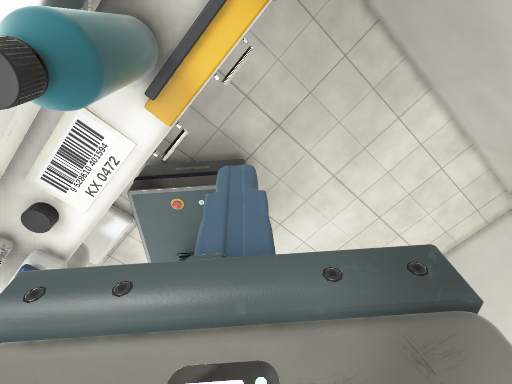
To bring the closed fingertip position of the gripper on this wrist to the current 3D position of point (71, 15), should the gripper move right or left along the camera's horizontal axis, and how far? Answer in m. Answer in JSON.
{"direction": "left", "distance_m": 0.096}

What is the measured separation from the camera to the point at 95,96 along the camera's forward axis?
0.18m

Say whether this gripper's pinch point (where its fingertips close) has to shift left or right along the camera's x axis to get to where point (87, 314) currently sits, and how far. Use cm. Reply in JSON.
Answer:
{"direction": "left", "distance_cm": 2.7}

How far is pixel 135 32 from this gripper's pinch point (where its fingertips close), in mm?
178

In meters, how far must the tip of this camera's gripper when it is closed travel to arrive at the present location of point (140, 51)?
0.16

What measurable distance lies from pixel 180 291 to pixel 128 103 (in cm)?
31.3

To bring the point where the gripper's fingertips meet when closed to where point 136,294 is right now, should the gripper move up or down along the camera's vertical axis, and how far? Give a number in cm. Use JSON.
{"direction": "down", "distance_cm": 3.0}

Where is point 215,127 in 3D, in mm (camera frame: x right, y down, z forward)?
(-169, -269, 1219)

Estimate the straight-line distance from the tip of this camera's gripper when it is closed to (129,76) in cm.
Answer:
14.1

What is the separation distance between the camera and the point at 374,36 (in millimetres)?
1083

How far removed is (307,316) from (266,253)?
0.04 meters

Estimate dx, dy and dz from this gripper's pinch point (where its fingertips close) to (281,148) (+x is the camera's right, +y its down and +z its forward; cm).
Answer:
(12.2, -18.4, 111.6)

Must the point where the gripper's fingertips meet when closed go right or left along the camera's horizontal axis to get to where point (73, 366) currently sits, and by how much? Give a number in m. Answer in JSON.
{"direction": "left", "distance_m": 0.023}

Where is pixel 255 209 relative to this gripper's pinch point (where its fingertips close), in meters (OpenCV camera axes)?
(0.010, 0.013, -0.044)

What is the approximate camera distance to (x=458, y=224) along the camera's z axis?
154.1 cm

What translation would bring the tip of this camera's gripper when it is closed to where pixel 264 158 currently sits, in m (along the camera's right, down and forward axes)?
(0.048, -0.143, 1.135)

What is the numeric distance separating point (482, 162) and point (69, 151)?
1638mm

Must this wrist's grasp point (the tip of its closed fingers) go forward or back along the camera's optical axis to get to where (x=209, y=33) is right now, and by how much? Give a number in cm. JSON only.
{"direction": "forward", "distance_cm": 12.5}

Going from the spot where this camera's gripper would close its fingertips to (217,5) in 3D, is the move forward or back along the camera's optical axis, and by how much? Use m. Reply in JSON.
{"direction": "forward", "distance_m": 0.109}

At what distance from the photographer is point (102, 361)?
54mm
